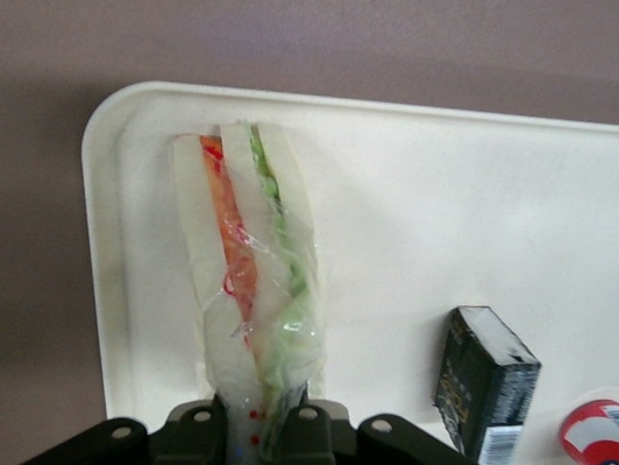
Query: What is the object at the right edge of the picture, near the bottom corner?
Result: A round red and white object
Query: Let me know whether the spot at 425,217 is farther from the camera than 3.9 in. Write 1 for yes and 0 for no.
Result: 1
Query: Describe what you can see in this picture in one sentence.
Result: A sandwich in clear plastic wrap is at my black gripper over a white tray, with a small dark box and a red and white object to the right.
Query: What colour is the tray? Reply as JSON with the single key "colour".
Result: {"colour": "white"}
Query: In this picture, how far from the camera is the spot at 129,321?
Result: Approx. 9.2 in
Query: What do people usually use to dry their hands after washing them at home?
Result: A towel
Query: What's the extra depth of the tray at 411,168 beyond the spot at 251,431?
Result: Approx. 4.1 in
Query: Camera-to-wrapped sandwich at 250,277 range?
Result: Approx. 5.4 in
